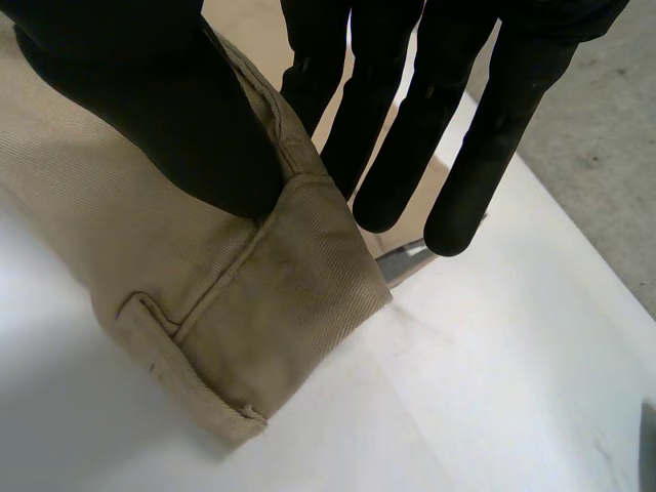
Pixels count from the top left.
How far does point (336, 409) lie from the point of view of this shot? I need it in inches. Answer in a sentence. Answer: That's 7.6 inches.
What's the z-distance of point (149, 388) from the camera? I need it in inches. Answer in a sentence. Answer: It's about 6.0 inches away.
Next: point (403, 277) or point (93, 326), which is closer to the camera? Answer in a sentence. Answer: Point (93, 326) is closer to the camera.
